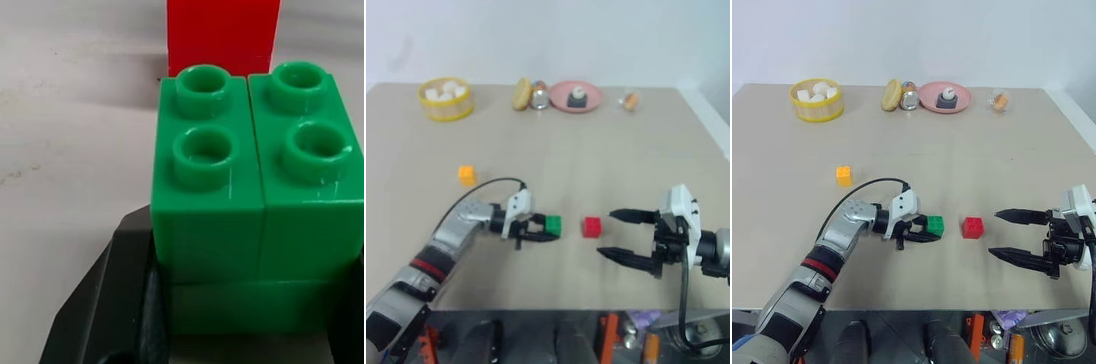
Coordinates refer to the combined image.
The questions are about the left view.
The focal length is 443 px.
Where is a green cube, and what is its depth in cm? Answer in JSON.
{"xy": [261, 178], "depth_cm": 6.8}
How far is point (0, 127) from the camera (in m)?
0.13
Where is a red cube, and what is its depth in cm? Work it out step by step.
Location: (222, 6)
Opposite edges: (167, 6), (279, 6)
Apparent size = 279 - 167 = 112 px
True size ≈ 3.1 cm
Distance = focal length * true size / apparent size = 443 * 3.1 / 112 = 12.3 cm
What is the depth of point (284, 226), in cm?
6.7
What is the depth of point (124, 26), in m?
0.18
